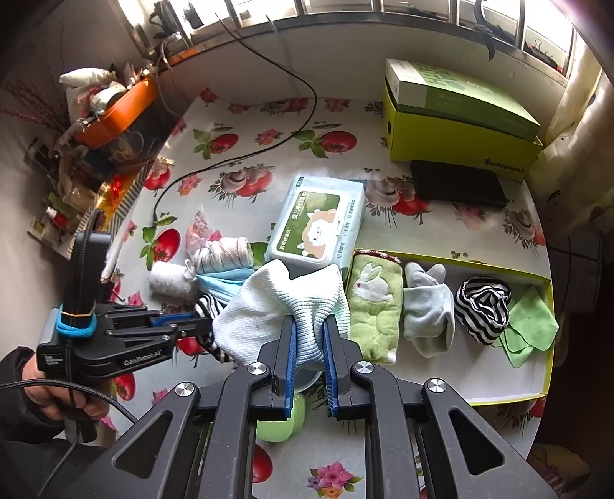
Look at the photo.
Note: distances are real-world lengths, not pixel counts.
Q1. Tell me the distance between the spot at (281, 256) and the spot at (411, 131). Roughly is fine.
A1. About 10 inches.

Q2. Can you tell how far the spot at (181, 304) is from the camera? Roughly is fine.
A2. About 12 inches.

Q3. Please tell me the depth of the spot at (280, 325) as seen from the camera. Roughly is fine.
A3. About 5 inches.

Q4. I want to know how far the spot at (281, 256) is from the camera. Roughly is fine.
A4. About 9 inches.

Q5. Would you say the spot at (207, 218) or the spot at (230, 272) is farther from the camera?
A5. The spot at (207, 218).

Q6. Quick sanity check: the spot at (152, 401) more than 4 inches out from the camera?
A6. Yes.

